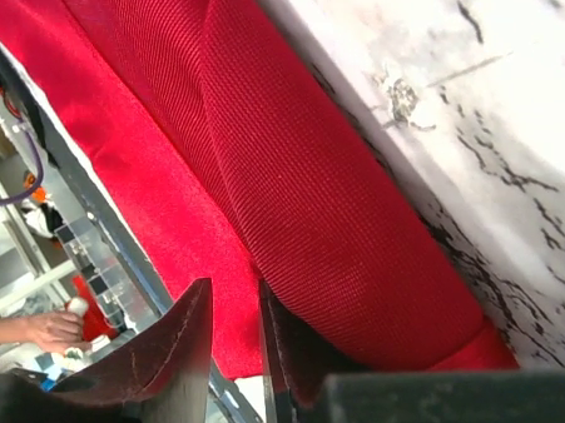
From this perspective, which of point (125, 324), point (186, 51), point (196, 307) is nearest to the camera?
point (186, 51)

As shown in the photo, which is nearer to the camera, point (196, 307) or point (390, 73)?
point (390, 73)

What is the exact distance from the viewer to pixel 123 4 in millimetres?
98

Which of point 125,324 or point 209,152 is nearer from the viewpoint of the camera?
point 209,152

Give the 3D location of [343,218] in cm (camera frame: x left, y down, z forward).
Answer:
(-1.0, 0.1, 7.8)

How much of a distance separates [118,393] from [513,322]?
58 mm

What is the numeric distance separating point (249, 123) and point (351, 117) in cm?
1.6

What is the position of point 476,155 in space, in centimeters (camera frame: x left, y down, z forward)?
(-2.5, -0.7, 6.4)

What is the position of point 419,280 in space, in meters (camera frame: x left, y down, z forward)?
(-0.021, 0.011, 0.076)

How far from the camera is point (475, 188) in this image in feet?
0.22

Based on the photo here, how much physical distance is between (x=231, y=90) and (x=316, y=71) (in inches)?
0.56

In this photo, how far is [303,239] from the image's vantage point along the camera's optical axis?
82mm

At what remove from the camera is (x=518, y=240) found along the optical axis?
2.57 inches

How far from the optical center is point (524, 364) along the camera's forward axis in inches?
3.04

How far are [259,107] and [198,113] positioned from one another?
0.03m

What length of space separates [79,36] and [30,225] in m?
2.27

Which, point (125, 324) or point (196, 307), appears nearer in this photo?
point (196, 307)

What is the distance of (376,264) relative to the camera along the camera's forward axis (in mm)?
77

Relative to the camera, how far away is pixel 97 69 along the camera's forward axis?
15.5cm

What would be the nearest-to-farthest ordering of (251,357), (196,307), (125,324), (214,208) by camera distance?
(196,307), (214,208), (251,357), (125,324)

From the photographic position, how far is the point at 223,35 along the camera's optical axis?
0.08 m

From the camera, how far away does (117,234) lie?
39.9 cm

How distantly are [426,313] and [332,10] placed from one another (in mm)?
47
